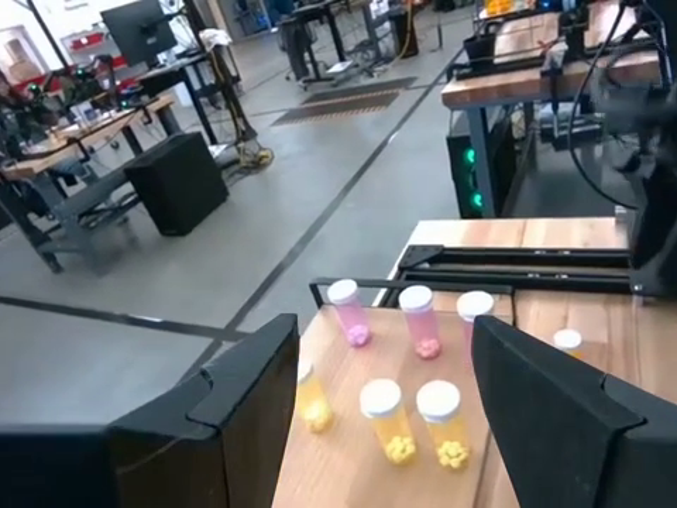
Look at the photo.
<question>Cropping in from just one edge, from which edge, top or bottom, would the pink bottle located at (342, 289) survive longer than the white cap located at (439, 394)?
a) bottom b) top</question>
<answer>a)</answer>
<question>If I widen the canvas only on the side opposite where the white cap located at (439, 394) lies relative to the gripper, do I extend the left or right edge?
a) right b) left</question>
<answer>b)</answer>
